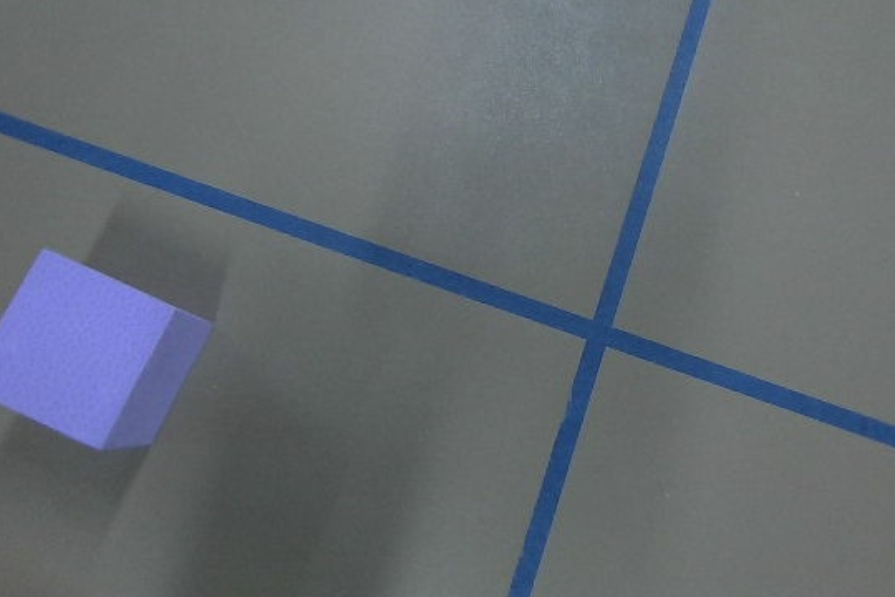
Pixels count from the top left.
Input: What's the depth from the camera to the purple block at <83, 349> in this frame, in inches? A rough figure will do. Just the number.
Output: 12
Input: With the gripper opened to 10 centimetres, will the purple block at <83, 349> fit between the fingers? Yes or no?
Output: Yes
